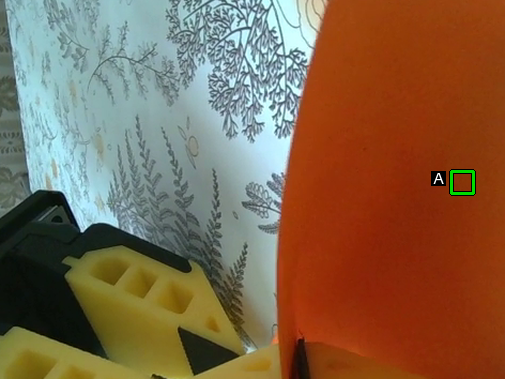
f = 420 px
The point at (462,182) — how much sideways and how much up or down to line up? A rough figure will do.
Correction is 3 cm to the right and 4 cm up.
